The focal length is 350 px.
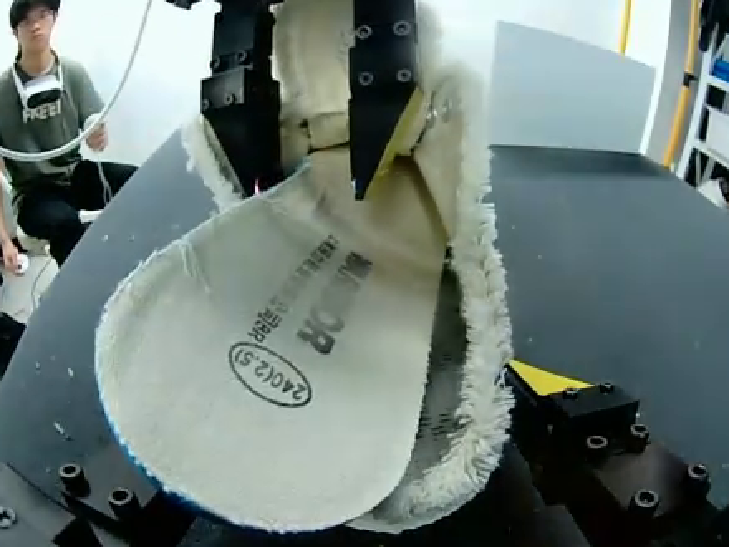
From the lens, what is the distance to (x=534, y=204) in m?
0.244

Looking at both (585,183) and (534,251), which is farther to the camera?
(585,183)

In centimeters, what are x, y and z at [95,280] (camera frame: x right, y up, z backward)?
(-16.9, -0.9, -17.2)

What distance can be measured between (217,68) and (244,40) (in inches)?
0.61

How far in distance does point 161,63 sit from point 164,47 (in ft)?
0.256

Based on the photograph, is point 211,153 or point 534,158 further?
point 534,158

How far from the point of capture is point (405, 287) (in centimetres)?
10.4

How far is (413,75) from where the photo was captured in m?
0.100

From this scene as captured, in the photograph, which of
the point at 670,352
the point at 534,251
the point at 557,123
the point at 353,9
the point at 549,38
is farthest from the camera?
the point at 557,123

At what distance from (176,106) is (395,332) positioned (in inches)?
65.83

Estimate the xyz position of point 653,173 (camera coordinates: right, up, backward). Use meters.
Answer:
(0.377, 0.124, -0.329)

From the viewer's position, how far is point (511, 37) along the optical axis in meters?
0.273

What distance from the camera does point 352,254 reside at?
0.358ft

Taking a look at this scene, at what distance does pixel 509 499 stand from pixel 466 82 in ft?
0.457

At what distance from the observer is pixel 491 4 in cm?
115.9

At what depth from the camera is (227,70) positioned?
0.113 metres

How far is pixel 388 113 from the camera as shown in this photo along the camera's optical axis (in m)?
0.106

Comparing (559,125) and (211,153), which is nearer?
(211,153)

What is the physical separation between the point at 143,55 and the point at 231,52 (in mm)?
1622

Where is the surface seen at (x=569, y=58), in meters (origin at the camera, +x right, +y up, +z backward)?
(0.228, 0.238, -0.289)

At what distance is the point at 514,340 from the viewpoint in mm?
144

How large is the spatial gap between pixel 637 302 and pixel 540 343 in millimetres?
79

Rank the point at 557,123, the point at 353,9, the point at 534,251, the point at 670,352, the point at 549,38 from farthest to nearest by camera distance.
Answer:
the point at 557,123, the point at 549,38, the point at 534,251, the point at 670,352, the point at 353,9
